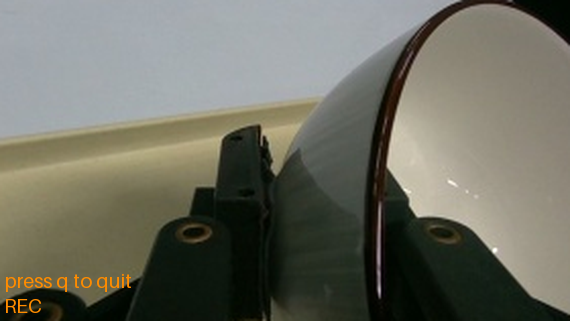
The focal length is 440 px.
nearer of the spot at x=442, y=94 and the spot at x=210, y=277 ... the spot at x=210, y=277
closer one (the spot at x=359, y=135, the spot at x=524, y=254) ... the spot at x=359, y=135
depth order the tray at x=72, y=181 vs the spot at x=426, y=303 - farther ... the tray at x=72, y=181
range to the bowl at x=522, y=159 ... 7.1 inches
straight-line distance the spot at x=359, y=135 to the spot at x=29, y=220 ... 4.9 inches
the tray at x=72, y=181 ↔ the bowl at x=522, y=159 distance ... 6.9 inches
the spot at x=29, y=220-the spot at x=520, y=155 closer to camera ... the spot at x=29, y=220
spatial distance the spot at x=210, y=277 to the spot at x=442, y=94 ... 5.3 inches
